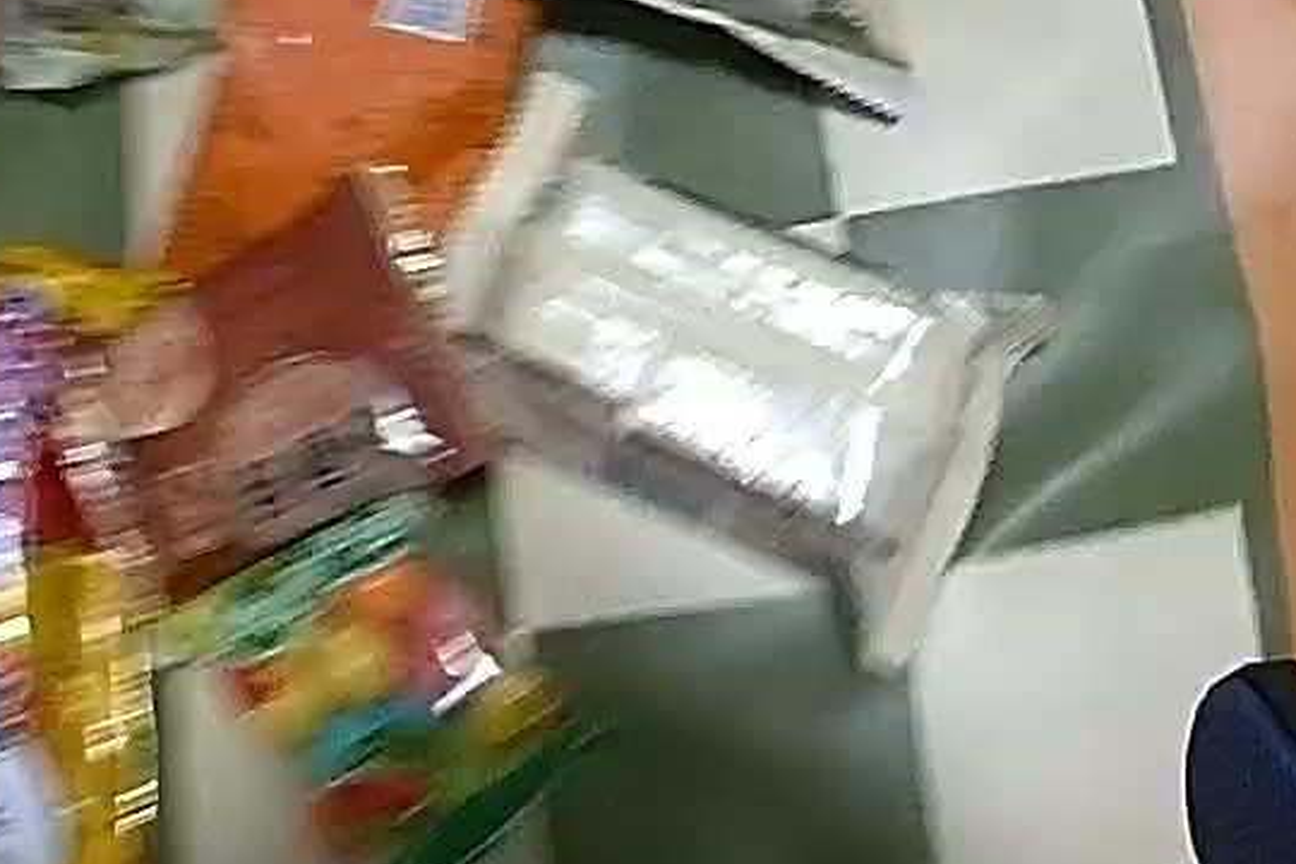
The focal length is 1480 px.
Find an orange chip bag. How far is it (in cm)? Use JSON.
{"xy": [373, 20], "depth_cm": 29.9}
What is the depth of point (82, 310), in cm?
29.9
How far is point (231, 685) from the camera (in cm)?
27.7
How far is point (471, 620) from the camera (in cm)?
27.5
